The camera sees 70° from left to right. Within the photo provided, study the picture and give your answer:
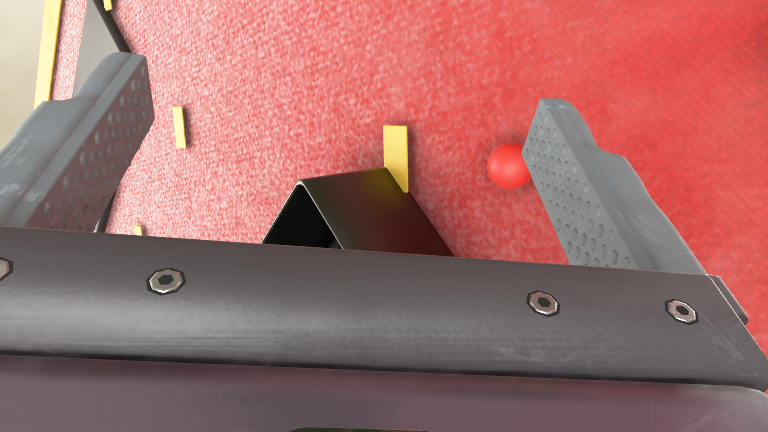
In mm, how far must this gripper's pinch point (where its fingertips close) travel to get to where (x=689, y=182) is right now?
179

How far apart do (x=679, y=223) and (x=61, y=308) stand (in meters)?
0.264

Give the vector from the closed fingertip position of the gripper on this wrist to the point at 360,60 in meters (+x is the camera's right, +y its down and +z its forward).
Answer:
(-0.006, -0.080, 0.232)

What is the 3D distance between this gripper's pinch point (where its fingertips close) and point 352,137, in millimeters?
253

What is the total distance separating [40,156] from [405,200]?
0.274 metres

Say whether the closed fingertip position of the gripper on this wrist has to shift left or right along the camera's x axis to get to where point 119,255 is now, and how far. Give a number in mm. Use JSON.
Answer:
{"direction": "left", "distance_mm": 25}

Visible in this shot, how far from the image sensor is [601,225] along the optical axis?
0.120 meters

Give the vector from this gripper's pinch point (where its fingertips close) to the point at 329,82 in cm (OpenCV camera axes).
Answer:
(-3.1, -7.1, 25.9)

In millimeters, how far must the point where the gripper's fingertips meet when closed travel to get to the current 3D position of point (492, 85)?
180

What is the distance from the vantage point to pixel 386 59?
1.228 feet

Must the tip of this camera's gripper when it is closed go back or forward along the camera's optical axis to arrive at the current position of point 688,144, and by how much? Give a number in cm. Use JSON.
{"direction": "forward", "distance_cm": 9.1}

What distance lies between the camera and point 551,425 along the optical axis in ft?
0.198

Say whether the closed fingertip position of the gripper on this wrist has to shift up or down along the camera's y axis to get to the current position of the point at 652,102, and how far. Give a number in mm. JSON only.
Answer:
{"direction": "up", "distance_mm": 22}

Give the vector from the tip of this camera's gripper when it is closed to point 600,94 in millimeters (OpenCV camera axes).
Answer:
(119, -29, 115)

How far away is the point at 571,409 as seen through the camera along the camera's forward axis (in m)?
0.062

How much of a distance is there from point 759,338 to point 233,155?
17.59 inches

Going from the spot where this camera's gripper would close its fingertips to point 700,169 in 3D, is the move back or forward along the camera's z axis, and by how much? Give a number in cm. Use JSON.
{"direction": "forward", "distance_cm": 8.9}

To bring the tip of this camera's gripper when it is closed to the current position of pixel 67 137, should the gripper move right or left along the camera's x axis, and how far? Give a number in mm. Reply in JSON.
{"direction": "left", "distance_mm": 55}

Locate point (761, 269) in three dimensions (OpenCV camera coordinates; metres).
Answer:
(0.165, 0.023, 0.239)

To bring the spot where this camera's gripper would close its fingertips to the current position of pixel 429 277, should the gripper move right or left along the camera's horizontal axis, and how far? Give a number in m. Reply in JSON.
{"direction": "right", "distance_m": 0.017}
